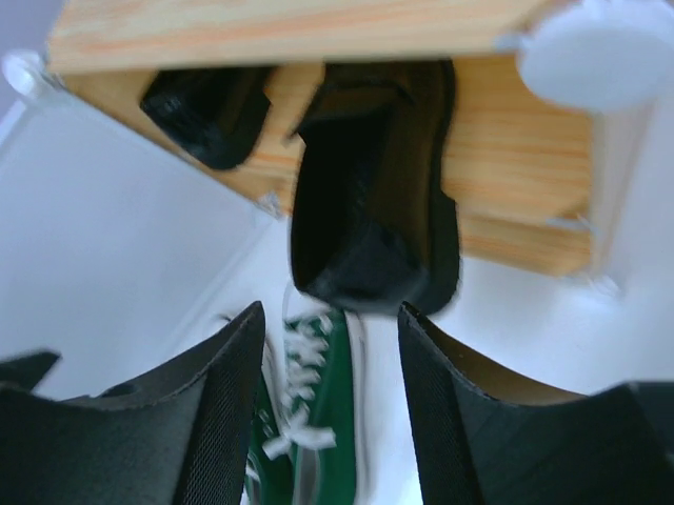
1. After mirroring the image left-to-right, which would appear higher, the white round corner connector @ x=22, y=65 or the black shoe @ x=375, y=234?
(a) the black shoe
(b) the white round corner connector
(b)
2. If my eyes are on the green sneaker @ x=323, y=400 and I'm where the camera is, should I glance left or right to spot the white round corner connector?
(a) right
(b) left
(b)
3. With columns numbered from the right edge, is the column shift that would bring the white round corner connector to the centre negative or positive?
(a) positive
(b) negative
(b)
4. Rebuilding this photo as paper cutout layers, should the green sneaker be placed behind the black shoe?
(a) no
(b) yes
(b)
